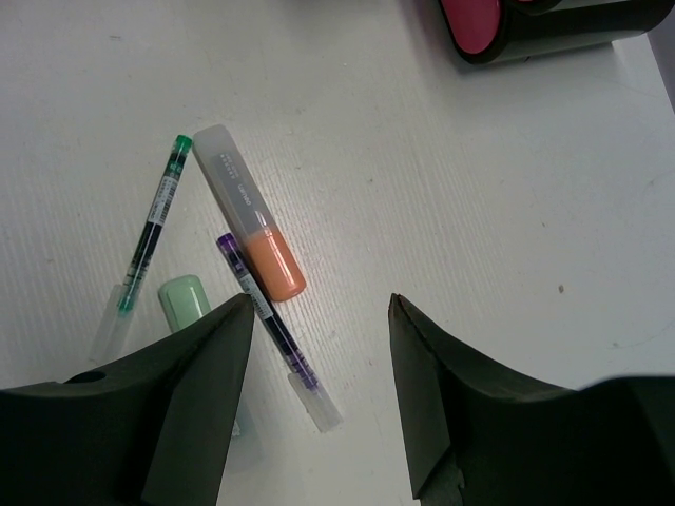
Give me the range from the camera to the spot at (634, 139). Answer in centimetres. No need to be exact. Don't use digits. Forty centimetres.
What is the depth value of the spot at (255, 326), in centimetres? No need to be exact. Don't use digits. Twenty-six centimetres.
In this picture, how far from the camera is the spot at (71, 52), in centimetres? No need to be exact. Don't use digits. Twenty-five centimetres.
Tell me the distance from the viewpoint to the spot at (419, 129). Answer in centimetres. No need to be exact. Don't use digits. Thirty-two centimetres.
How far from the spot at (71, 52) is the spot at (565, 149), in centimetres? No need to be exact. Don't use digits. Thirty-nine centimetres.
Estimate the real-world distance between the spot at (255, 326) and the spot at (634, 139). Answer in centimetres. No need to be exact. Don't use digits. Forty centimetres.
I need to know which of the spot at (565, 149) and the spot at (268, 196) is farther from the camera. The spot at (565, 149).
Depth reading at the spot at (461, 26), in centimetres? No need to be exact. Don't use digits. Thirty-two centimetres.
